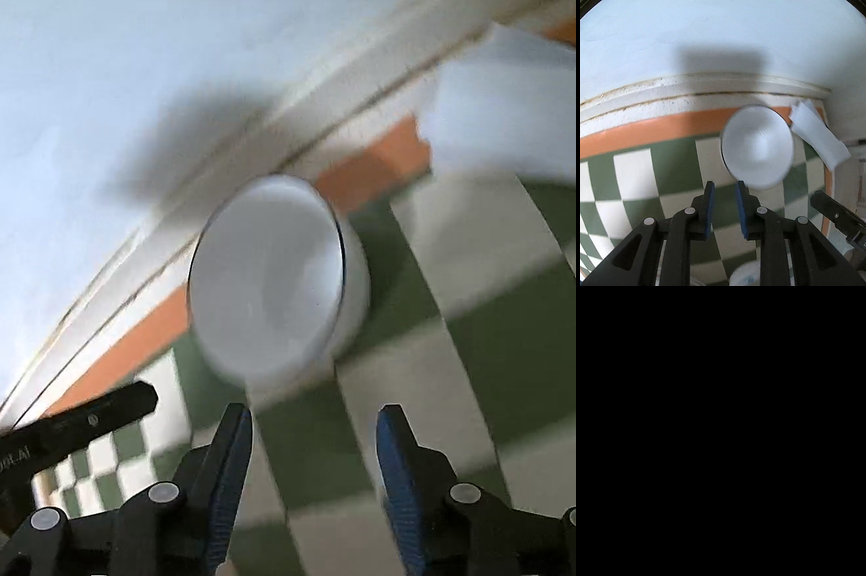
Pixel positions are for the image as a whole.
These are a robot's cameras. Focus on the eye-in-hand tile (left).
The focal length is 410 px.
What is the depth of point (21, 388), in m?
0.517
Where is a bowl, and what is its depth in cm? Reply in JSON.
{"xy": [273, 286], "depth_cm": 28.3}
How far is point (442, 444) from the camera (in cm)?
20.7
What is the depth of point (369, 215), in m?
0.249
